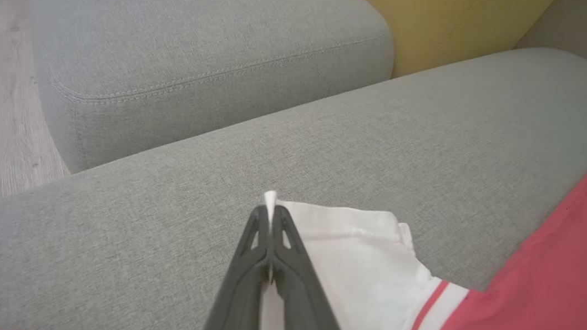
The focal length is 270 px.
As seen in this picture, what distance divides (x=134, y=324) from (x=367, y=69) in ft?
1.587

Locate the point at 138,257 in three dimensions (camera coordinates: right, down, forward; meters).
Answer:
(-0.095, 0.056, 0.154)

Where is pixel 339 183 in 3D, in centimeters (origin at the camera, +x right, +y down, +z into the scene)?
(3.5, 1.5, 21.3)

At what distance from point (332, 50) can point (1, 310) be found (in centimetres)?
45.8

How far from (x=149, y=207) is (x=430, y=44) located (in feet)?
1.823

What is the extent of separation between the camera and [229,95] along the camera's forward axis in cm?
36.2

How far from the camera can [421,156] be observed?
0.809 ft

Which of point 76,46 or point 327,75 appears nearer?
point 76,46

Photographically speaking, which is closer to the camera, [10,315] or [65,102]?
[10,315]

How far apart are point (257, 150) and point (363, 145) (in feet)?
0.305

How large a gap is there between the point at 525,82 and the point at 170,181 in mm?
452

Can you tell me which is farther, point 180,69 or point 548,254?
point 180,69

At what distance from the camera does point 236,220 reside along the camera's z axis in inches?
7.09

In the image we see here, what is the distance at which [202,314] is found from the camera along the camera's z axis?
0.139 metres

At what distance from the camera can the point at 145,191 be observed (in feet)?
0.619

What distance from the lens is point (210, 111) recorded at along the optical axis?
0.355m

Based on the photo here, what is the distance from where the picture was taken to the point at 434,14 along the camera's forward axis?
503mm

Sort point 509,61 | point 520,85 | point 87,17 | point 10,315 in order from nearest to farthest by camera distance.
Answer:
point 10,315 → point 87,17 → point 520,85 → point 509,61

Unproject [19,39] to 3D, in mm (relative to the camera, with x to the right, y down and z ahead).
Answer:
(-921, -433, 832)

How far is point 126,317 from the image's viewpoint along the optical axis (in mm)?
132

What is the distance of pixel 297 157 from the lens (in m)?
0.228

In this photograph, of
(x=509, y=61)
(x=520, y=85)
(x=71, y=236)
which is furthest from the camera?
(x=509, y=61)

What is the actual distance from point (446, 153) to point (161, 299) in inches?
9.99
